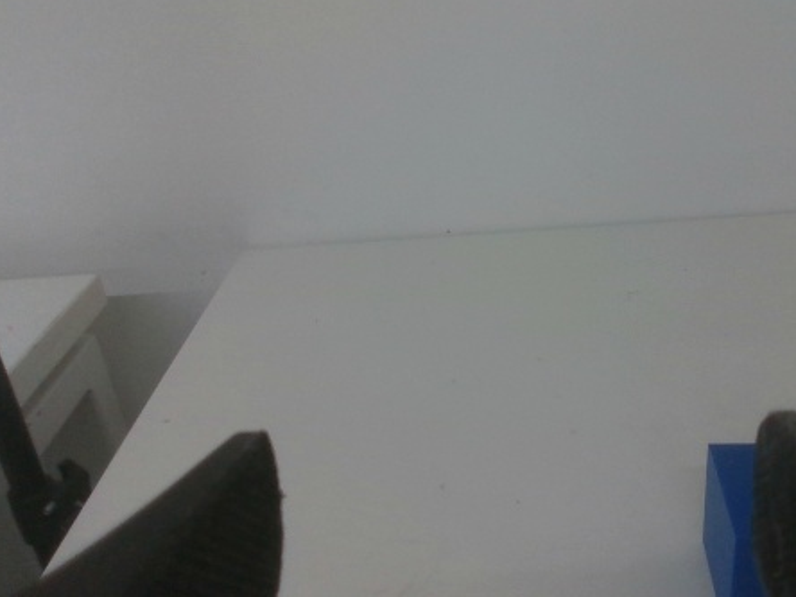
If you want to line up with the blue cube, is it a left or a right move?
Right
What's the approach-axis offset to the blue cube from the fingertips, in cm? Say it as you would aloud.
Fourteen centimetres
